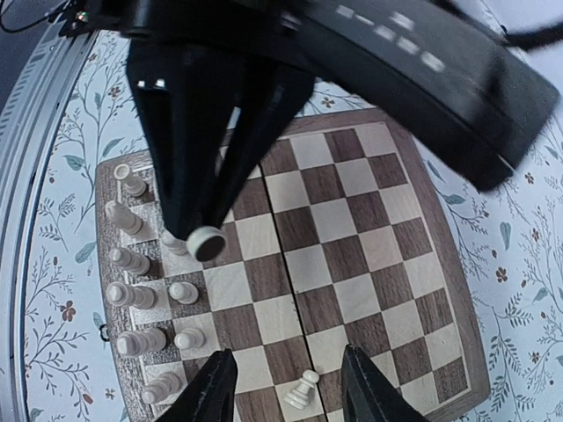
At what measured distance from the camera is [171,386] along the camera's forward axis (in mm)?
167

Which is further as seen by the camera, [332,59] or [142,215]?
[142,215]

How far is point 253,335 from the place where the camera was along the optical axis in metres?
0.193

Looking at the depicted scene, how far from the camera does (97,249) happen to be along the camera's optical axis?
207mm

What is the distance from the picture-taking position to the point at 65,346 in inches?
7.75

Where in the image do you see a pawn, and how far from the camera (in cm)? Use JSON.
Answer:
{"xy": [303, 389], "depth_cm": 18.1}

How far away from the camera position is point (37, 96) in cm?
28.4

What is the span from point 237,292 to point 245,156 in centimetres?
12.2

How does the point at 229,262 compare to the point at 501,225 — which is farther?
the point at 501,225

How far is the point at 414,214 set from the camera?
0.758ft

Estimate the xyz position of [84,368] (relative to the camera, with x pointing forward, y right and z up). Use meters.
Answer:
(0.193, -0.170, -0.137)

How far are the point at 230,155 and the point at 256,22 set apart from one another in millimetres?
51

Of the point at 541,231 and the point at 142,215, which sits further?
the point at 541,231

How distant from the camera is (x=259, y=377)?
7.20 inches

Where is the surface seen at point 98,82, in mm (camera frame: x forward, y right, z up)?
(293, -221, 152)

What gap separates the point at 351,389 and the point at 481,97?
8.9cm

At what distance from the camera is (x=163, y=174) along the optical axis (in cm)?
11.7

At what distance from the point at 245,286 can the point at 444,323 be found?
0.518 ft
